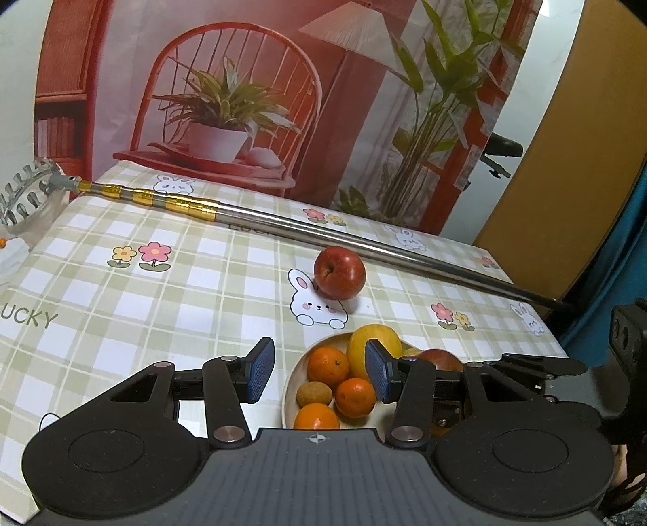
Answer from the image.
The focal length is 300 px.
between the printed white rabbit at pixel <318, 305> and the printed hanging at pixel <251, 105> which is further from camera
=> The printed hanging is farther.
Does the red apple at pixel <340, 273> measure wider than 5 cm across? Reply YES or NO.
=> YES
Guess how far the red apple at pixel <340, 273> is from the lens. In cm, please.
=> 34.6 cm.
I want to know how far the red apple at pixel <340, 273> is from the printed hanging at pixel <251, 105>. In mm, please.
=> About 476 mm.
